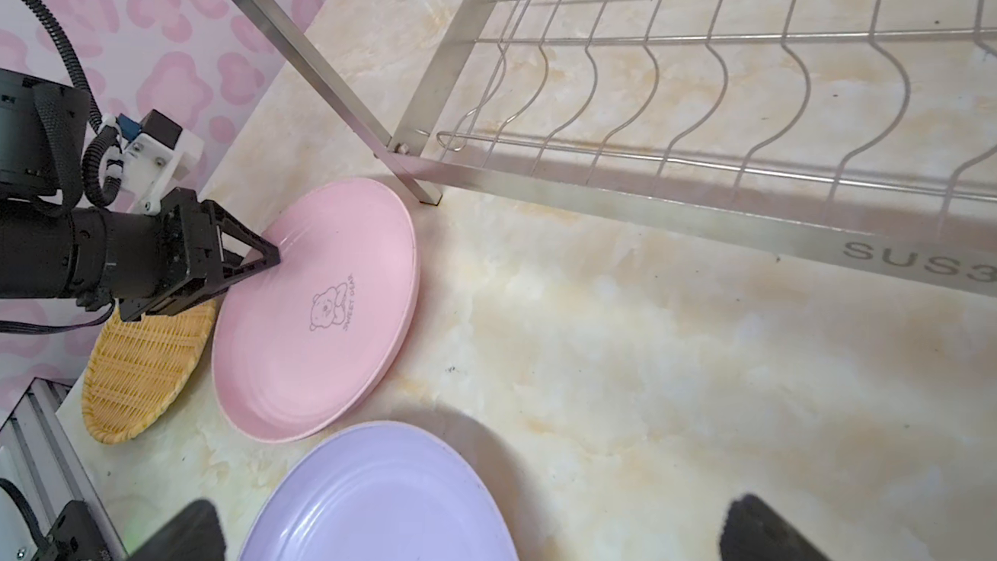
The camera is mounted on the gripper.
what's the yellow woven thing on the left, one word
Basket
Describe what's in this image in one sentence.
A black robot gripper is at the edge of a pink plate with a bear print on a marbled surface, near a purple plate, a woven basket and a metal wire rack.
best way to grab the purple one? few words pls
Pinch it by the rim
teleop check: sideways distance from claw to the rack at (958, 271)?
186 mm right
